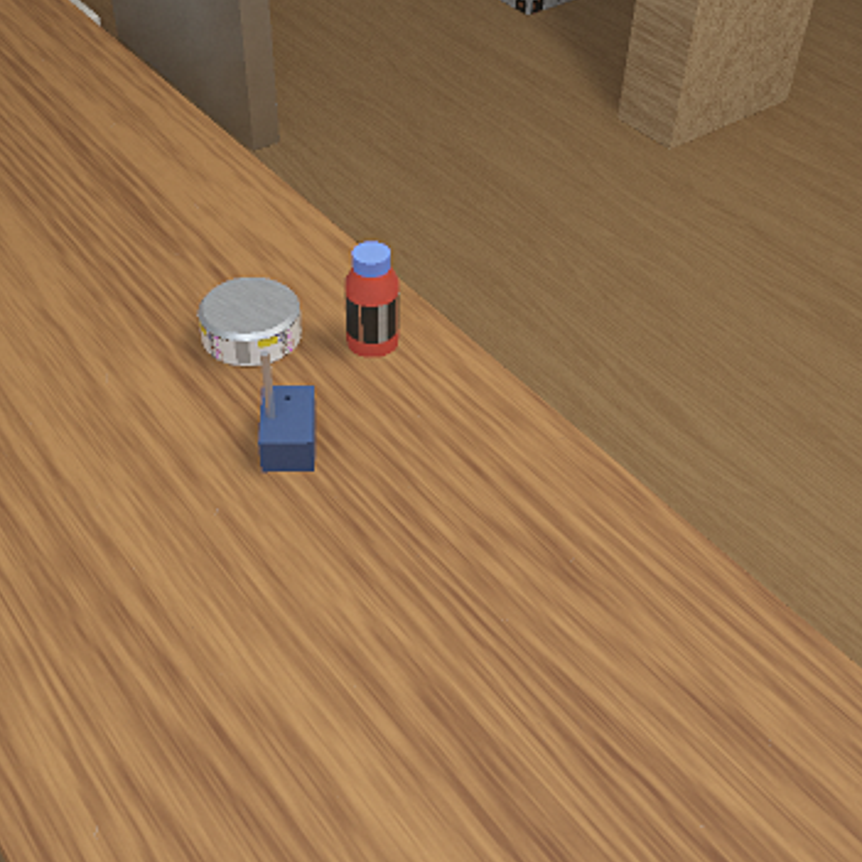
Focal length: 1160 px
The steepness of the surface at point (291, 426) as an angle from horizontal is 0°.
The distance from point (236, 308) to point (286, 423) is 14 cm.
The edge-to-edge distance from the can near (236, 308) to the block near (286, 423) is 6 cm.
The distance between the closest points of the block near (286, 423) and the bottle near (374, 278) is 8 cm.
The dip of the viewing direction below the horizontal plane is 43°.
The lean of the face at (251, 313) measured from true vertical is 90°.
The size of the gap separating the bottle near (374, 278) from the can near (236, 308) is 4 cm.
